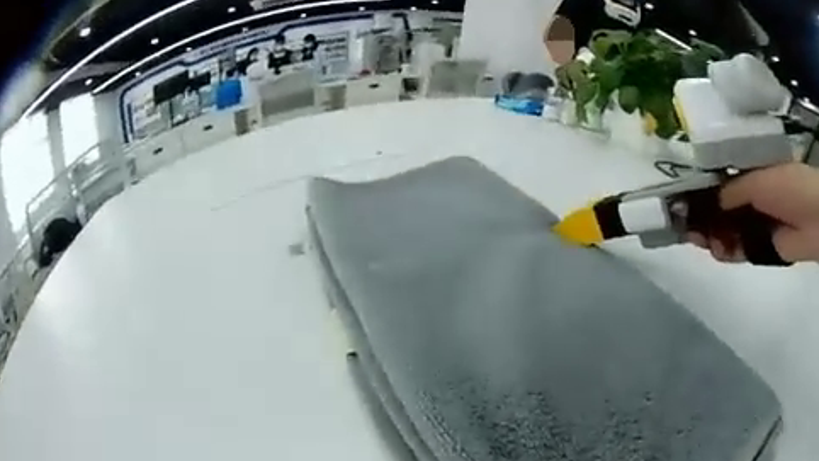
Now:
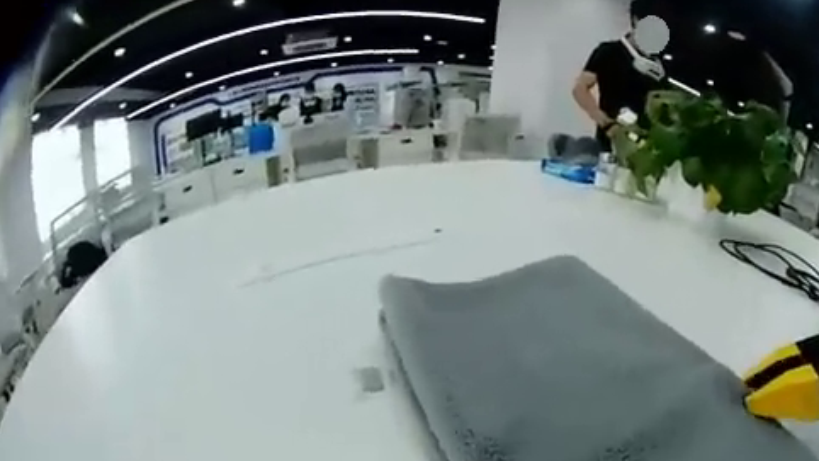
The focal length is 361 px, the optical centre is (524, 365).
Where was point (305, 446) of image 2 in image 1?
[249, 292]
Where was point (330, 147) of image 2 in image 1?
[298, 96]
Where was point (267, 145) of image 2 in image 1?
[235, 100]
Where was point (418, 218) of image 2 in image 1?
[365, 145]
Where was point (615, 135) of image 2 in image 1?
[569, 72]
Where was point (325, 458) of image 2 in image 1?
[262, 296]
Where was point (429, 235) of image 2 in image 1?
[371, 157]
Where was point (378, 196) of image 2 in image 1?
[334, 132]
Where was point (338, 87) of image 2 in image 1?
[309, 37]
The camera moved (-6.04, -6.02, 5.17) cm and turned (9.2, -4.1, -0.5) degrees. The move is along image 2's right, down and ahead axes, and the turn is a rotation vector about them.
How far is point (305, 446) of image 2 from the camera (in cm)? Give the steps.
In image 1: (249, 292)
Lens distortion: too large to triangulate
Estimated depth ≈ 15.6 cm
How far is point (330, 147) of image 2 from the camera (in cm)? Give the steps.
In image 1: (298, 96)
Lens distortion: too large to triangulate
Estimated depth ≈ 191.8 cm
